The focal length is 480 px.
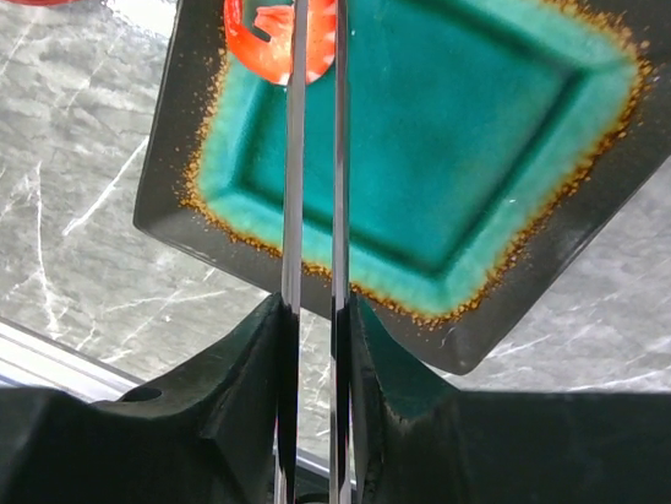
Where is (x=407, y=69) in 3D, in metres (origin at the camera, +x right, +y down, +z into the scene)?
(0.031, -0.079, 0.207)

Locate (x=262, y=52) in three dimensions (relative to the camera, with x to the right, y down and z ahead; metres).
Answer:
(-0.031, -0.085, 0.202)

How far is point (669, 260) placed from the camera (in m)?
0.247

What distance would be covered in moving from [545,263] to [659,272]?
0.073 meters

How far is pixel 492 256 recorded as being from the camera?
9.58 inches

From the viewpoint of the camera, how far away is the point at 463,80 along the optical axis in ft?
0.675

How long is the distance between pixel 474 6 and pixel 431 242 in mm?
111

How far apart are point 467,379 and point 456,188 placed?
0.141 meters

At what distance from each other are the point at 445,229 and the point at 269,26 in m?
0.126

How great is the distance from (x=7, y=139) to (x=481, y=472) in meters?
0.321

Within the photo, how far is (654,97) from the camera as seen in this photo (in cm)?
18.7

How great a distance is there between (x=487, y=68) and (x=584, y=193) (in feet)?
0.229

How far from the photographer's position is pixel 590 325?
275mm

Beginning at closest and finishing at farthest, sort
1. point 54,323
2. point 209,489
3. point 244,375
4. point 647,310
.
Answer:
point 209,489
point 244,375
point 647,310
point 54,323

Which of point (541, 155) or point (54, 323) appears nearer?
point (541, 155)

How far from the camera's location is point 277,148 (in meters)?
0.238

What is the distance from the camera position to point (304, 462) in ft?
1.274

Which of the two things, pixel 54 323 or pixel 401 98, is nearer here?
pixel 401 98

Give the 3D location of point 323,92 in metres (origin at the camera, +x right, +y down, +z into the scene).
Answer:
(-0.005, -0.072, 0.218)

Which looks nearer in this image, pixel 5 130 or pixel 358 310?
pixel 358 310

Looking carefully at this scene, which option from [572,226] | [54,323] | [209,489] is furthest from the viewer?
[54,323]

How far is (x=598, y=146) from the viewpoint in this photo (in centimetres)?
20.3

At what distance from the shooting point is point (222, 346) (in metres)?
0.102
